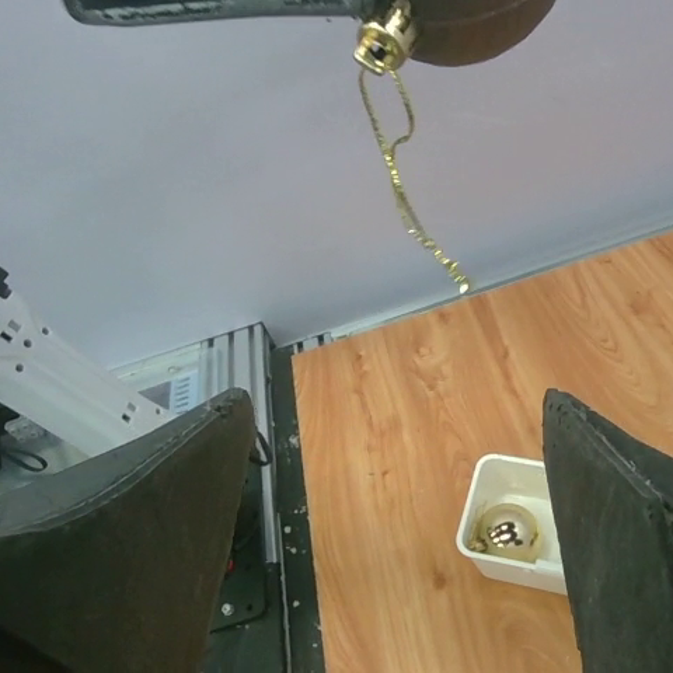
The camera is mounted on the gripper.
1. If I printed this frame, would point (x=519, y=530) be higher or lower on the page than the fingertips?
Lower.
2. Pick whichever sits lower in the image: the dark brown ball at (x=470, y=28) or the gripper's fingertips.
The gripper's fingertips.
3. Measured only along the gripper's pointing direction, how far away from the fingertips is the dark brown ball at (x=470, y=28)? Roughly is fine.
0.03 m.
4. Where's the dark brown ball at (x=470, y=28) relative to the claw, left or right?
Right.
